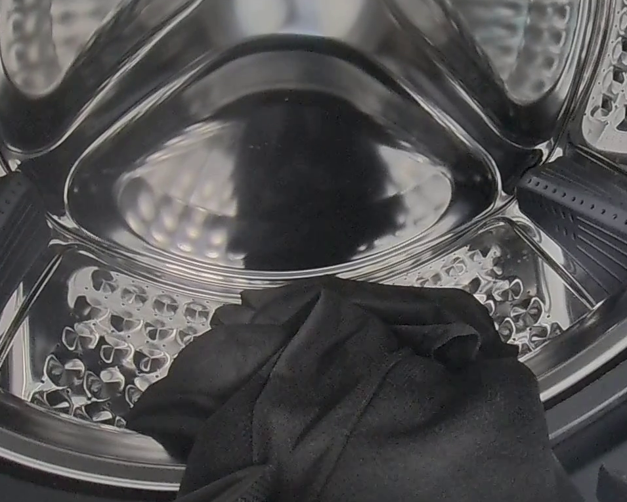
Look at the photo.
(1) depth of the surface at (229, 106)
Options: 0.152 m | 0.241 m
Solution: 0.241 m
(2) In the actual world, the surface at (405, 269) is how far from the surface at (196, 319)?
Options: 0.096 m | 0.199 m
Solution: 0.199 m
(3) The surface at (229, 106) and the surface at (174, 59): distance?
Options: 0.032 m | 0.074 m | 0.049 m
Solution: 0.049 m
(4) How far is the surface at (220, 58) to the surface at (387, 144)?
Options: 0.094 m | 0.295 m | 0.138 m | 0.201 m
Solution: 0.138 m
(5) Compare the depth of the surface at (405, 269) and the surface at (220, 58); which is closer to the camera?
Options: the surface at (220, 58) | the surface at (405, 269)
Solution: the surface at (220, 58)
